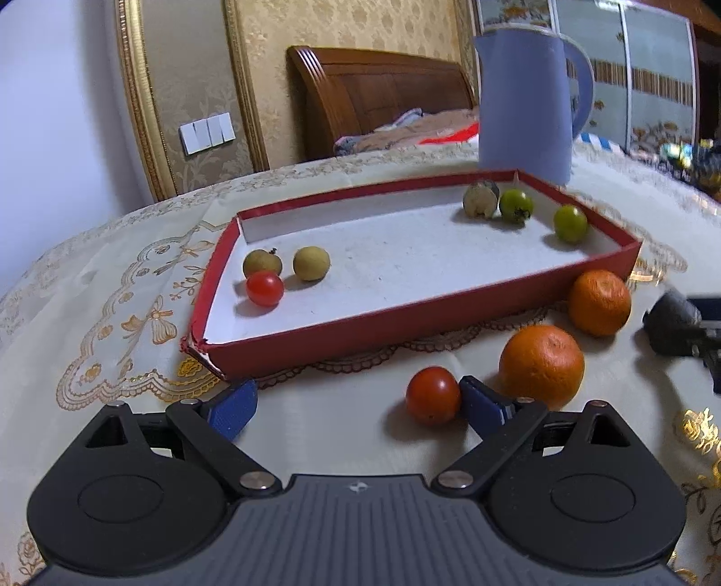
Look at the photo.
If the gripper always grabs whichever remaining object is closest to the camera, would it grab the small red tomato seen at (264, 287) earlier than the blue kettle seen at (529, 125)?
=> Yes
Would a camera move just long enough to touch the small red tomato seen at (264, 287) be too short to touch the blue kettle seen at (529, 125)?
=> Yes
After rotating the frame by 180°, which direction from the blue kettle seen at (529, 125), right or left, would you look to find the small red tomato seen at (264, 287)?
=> Right
